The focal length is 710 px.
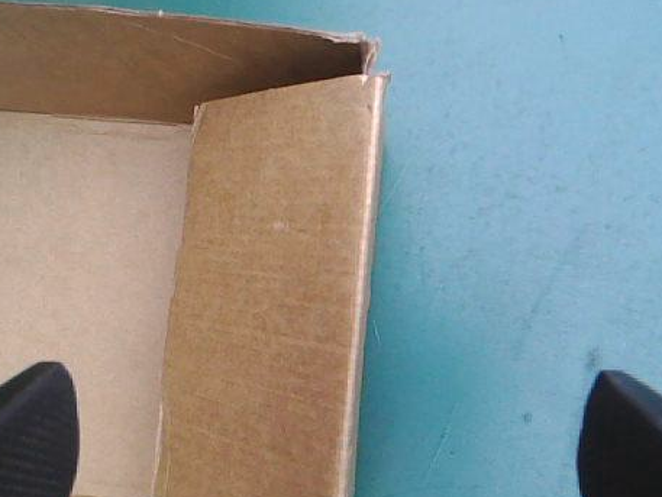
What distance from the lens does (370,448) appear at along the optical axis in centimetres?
32.5

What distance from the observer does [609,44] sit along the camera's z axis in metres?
0.323

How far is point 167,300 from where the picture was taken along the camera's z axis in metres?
0.337

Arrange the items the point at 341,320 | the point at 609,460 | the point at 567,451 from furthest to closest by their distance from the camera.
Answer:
1. the point at 567,451
2. the point at 341,320
3. the point at 609,460

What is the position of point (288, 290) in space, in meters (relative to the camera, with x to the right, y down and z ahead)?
(-0.013, 0.013, 0.229)

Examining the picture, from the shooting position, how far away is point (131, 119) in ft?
1.116

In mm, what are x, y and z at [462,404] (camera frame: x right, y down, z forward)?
(59, 70, 322)

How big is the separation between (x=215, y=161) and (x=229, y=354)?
70mm

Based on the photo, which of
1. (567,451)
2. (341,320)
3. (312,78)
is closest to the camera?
(341,320)

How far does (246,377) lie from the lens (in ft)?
0.790

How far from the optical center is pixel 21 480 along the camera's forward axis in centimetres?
10.2

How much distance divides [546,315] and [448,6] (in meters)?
0.148

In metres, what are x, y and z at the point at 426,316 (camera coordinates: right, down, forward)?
(0.043, 0.031, 0.326)

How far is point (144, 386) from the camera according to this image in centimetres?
33.6

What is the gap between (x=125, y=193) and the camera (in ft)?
1.121

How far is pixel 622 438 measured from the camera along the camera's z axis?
0.356 ft

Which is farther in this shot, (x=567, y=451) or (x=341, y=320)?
(x=567, y=451)

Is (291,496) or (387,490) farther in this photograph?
(387,490)

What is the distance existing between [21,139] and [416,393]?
0.224 m

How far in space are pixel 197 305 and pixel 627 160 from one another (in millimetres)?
199

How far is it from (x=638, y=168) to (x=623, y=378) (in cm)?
23.0

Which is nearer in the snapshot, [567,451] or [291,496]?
[291,496]

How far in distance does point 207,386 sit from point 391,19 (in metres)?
0.189
